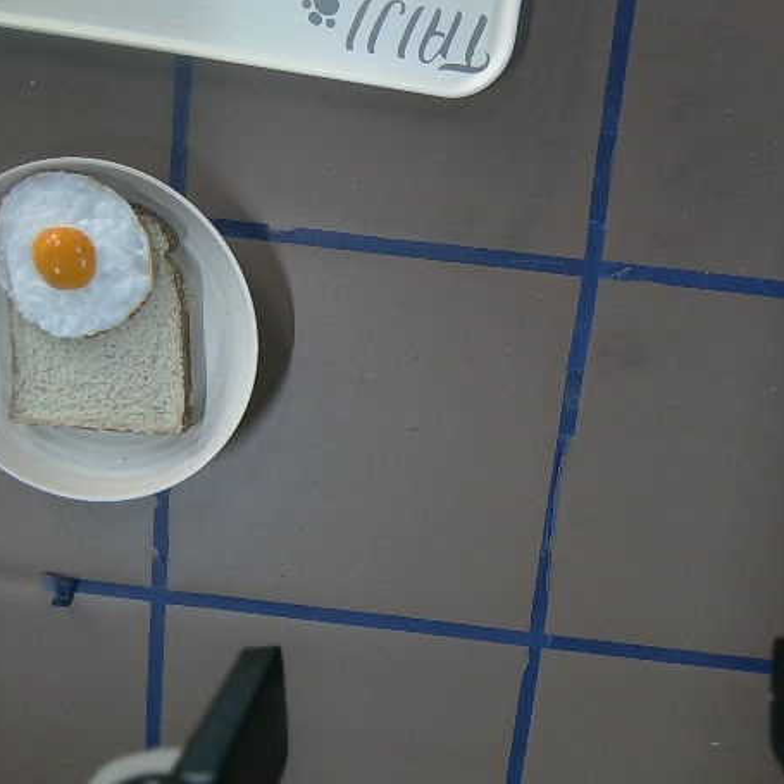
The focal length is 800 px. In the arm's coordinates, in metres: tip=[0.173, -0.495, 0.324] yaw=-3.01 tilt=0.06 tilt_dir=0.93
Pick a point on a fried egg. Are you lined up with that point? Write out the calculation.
Fried egg: at (71, 248)
Spot straight below the gripper: (505, 394)
Gap right in the picture: about -0.242 m
Gap up in the picture: about 0.092 m
Picture right, in the arm's axes = (cos(yaw), sin(yaw)) = (cos(-3.01), sin(-3.01)) = (-0.991, -0.131)
Picture up, in the arm's axes = (-sin(yaw), cos(yaw)) = (0.131, -0.991)
Move = gap right * picture right + gap up * picture up = -0.242 * (-0.991, -0.131) + 0.092 * (0.131, -0.991) = (0.252, -0.059) m
Goal = tip + move = (0.173, -0.495) + (0.252, -0.059) = (0.425, -0.554) m
Length of the move = sqrt(0.252^2 + (-0.059)^2) = 0.259 m
Lined up (within 0.02 m)? 0.259 >= 0.02, so no
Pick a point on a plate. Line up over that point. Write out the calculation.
Plate: at (78, 464)
Spot straight below the gripper: (505, 394)
Gap right in the picture: about -0.265 m
Gap up in the picture: about -0.040 m
Picture right, in the arm's axes = (cos(yaw), sin(yaw)) = (cos(-3.01), sin(-3.01)) = (-0.991, -0.131)
Picture up, in the arm's axes = (-sin(yaw), cos(yaw)) = (0.131, -0.991)
Move = gap right * picture right + gap up * picture up = -0.265 * (-0.991, -0.131) + (-0.040) * (0.131, -0.991) = (0.257, 0.074) m
Goal = tip + move = (0.173, -0.495) + (0.257, 0.074) = (0.430, -0.421) m
Length of the move = sqrt(0.257^2 + 0.074^2) = 0.267 m
Lined up to begin with (within 0.02 m)? 0.267 >= 0.02, so no
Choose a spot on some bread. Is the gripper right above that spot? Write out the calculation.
Bread: at (121, 378)
Spot straight below the gripper: (505, 394)
Gap right in the picture: about -0.228 m
Gap up in the picture: about 0.015 m
Picture right, in the arm's axes = (cos(yaw), sin(yaw)) = (cos(-3.01), sin(-3.01)) = (-0.991, -0.131)
Picture up, in the arm's axes = (-sin(yaw), cos(yaw)) = (0.131, -0.991)
Move = gap right * picture right + gap up * picture up = -0.228 * (-0.991, -0.131) + 0.015 * (0.131, -0.991) = (0.228, 0.015) m
Goal = tip + move = (0.173, -0.495) + (0.228, 0.015) = (0.401, -0.480) m
Length of the move = sqrt(0.228^2 + 0.015^2) = 0.228 m
Lined up (within 0.02 m)? 0.228 >= 0.02, so no
